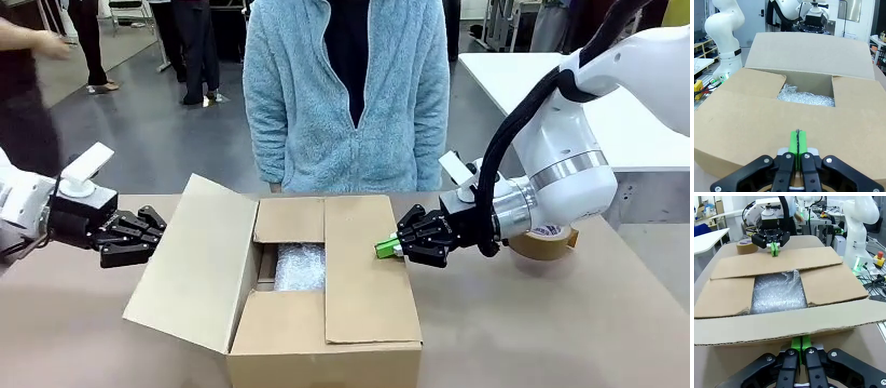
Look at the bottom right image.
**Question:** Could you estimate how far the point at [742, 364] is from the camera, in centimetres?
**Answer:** 26.6 cm.

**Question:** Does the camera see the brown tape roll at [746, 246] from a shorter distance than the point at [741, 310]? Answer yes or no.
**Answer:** No.

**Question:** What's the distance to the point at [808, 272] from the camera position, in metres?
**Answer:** 0.333 m.

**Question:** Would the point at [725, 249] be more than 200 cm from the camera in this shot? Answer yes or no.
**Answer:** No.

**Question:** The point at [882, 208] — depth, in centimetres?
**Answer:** 266.1 cm.

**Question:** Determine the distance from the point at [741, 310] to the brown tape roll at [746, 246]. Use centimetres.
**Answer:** 49.3 cm.

